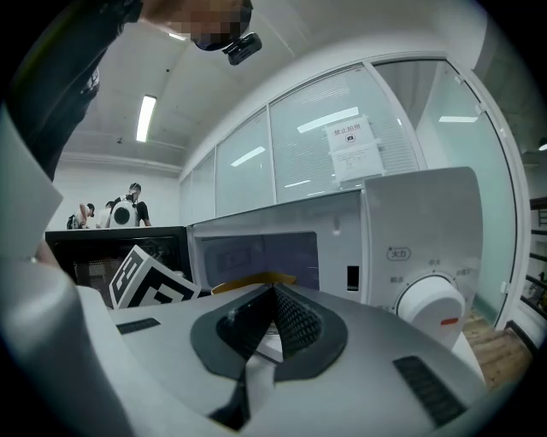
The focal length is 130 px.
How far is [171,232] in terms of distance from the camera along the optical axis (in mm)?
241

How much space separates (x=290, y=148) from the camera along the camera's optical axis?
40.70 inches

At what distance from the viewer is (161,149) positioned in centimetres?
263.2

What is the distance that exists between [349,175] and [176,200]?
4032 mm

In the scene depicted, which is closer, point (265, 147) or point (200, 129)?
point (265, 147)

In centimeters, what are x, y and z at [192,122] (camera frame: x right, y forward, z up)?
(-184.5, 223.8, 220.8)

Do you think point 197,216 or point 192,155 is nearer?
point 197,216

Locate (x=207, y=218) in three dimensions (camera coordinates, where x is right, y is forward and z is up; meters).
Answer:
(-1.082, 1.960, 0.009)

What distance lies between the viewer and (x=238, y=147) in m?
1.49

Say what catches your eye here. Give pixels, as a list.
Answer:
- dial (432,307)

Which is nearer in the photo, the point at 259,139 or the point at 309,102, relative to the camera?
the point at 309,102

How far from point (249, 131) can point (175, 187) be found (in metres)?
3.08

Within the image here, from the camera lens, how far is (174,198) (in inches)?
122.29

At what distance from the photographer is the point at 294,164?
1012 mm

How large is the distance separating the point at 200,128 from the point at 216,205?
210.2 cm

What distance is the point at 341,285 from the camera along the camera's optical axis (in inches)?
3.84

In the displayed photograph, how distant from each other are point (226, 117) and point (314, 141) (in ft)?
5.63

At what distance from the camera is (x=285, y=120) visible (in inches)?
41.58
